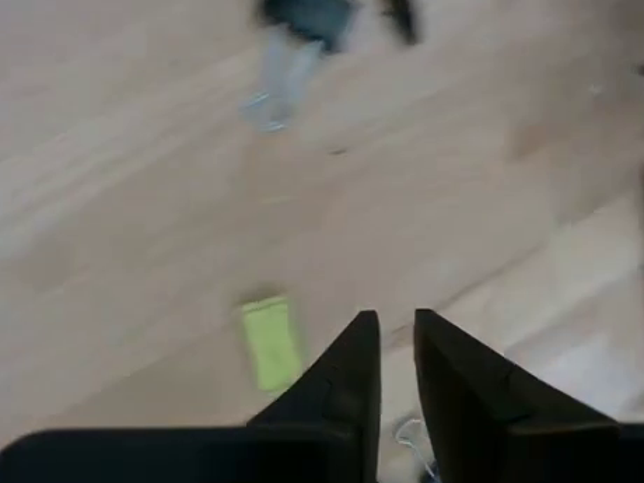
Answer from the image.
1. How far from the camera would you say point [581, 311] is (millimeters)? Number only.
244
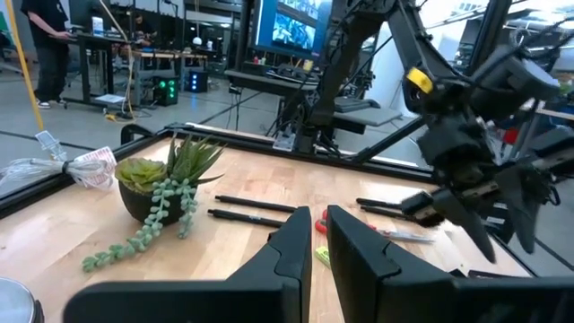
2. How far from the camera would you say point [15, 258] is (millimeters)? Number only.
298
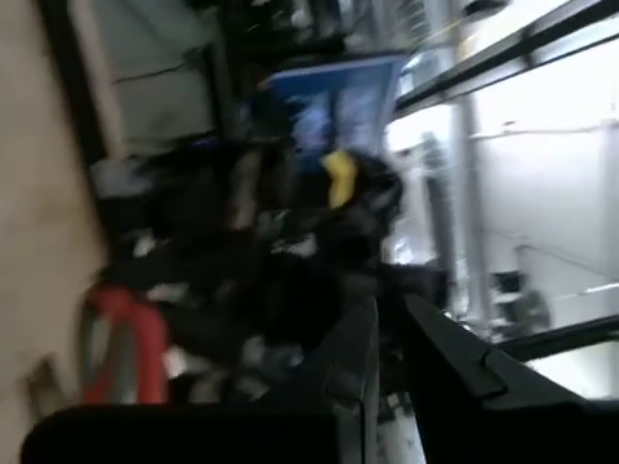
3. How far from the camera would you say point [364, 427] is (millimeters)? Number only.
60
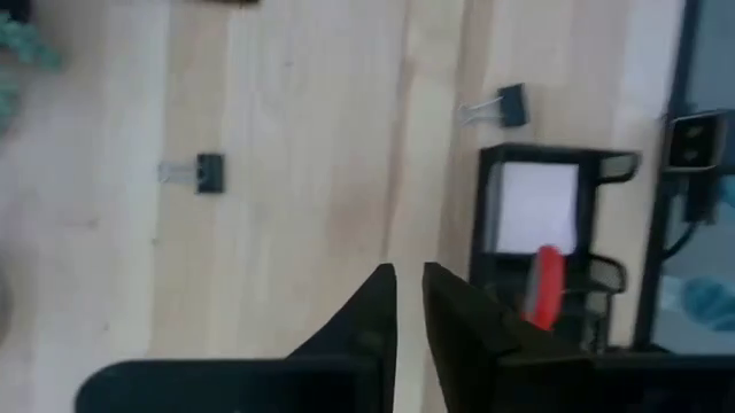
4. How far from the camera would you say point [348, 221] is (millimeters)? Number only.
300
